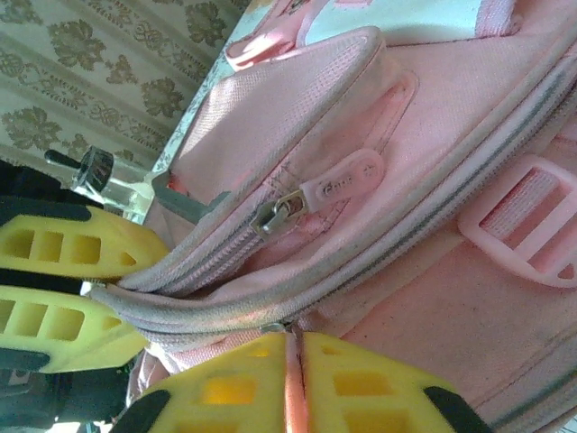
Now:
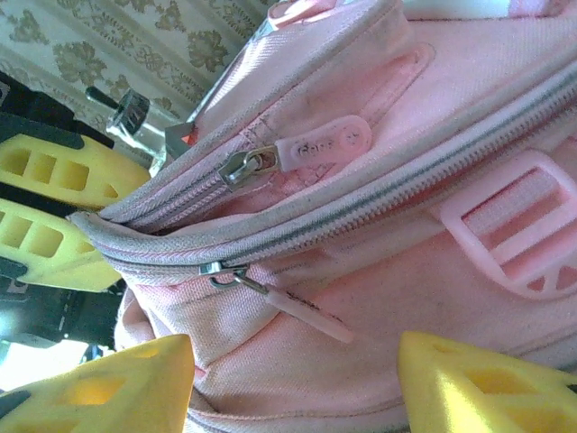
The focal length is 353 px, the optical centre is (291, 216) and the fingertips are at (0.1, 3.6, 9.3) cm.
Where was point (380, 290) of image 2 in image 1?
[415, 306]
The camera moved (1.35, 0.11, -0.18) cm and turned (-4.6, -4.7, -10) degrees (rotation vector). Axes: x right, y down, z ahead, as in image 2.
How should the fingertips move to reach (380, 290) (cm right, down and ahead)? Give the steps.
Same point in image 1: (415, 306)
Lens distortion: small
With the camera's turn undone = (415, 306) rotated by (4.6, 4.7, 10) degrees = (430, 302)
Parallax in x = 430 - 380 = 50 px
Pixels from centre = 430 - 291 = 139 px
Depth = (focal length * move right - pixels from centre * move ahead) / parallax = (353 * 1.35 - 139 * (-0.18)) / 50 = (476.55 - (-25.02)) / 50 = 501.57 / 50 = 10.0 cm
Right of the camera = (x - centre x) * depth / focal length = (380 - 291) * 10.0 / 353 = 2.5 cm
Down from the camera = (y - centre y) * depth / focal length = (290 - 216) * 10.0 / 353 = 2.1 cm
From the fingertips = (right, down, depth) - fingertips = (2.5, 2.1, 10.0) - (0.1, 3.6, 9.3) = (2.4, -1.5, 0.7) cm
If I closed now, would that point be between the fingertips? maybe
